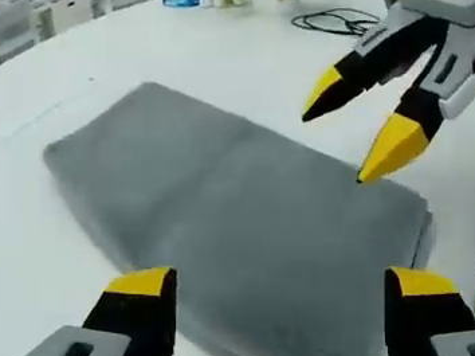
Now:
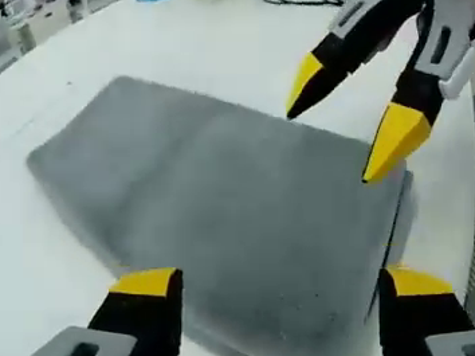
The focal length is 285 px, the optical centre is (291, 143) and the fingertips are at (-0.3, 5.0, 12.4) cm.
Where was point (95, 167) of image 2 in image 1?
[119, 170]
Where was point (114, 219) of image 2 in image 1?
[134, 224]
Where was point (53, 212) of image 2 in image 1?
[67, 210]
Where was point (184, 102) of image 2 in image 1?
[212, 117]
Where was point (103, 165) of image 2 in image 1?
[127, 170]
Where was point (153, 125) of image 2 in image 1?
[179, 135]
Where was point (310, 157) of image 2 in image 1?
[331, 182]
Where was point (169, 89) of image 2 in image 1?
[197, 102]
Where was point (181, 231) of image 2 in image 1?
[202, 244]
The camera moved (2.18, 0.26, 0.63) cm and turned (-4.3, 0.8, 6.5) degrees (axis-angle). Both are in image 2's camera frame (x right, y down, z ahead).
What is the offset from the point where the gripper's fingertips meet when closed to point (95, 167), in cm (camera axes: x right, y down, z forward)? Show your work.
Match in image 1: (119, 170)
Lens distortion: too large to triangulate
Depth by eye ≈ 22.1 cm
Right of the camera ≈ -18.3 cm
Down from the camera ≈ 2.2 cm
From the fingertips = (right, down, depth) − fingertips = (-18.3, 2.2, 22.1) − (-0.3, 5.0, 12.4) = (-18.0, -2.8, 9.7) cm
Between the fingers? no
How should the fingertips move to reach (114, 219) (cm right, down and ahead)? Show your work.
Match in image 1: (134, 224)
Lens distortion: too large to triangulate
Depth by eye ≈ 18.5 cm
Right of the camera ≈ -13.7 cm
Down from the camera ≈ 5.9 cm
From the fingertips = (right, down, depth) − fingertips = (-13.7, 5.9, 18.5) − (-0.3, 5.0, 12.4) = (-13.4, 0.9, 6.1) cm
Between the fingers? no
